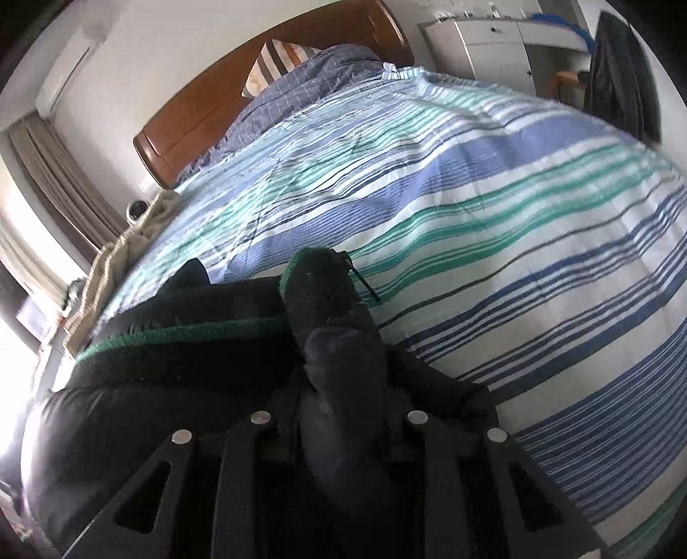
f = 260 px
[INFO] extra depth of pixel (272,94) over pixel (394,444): 85 centimeters.
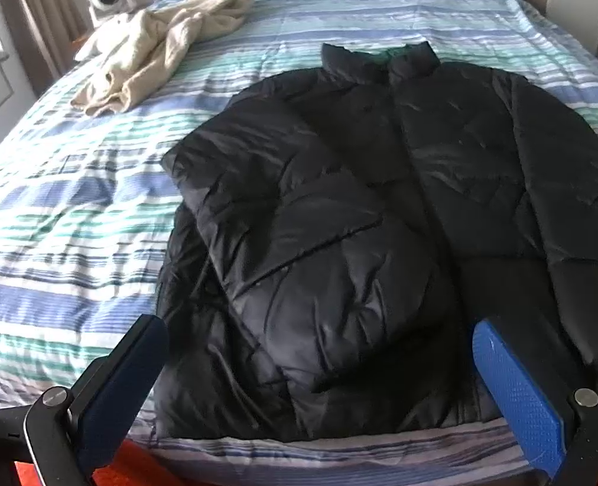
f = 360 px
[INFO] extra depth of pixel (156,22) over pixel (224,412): 52 centimeters.
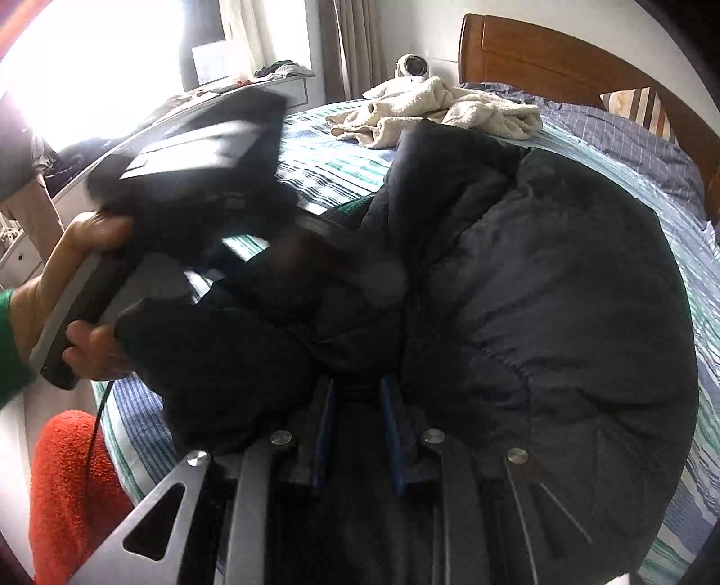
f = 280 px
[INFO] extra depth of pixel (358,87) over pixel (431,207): 124 centimeters.
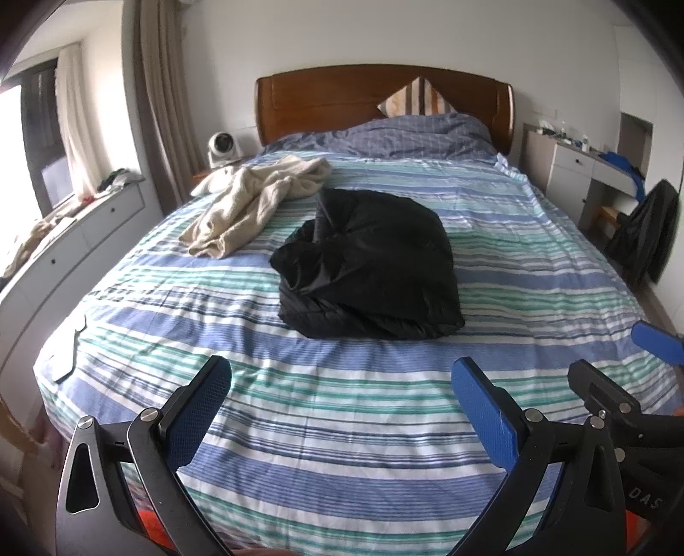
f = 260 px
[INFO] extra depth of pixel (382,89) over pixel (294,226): 66 centimeters.
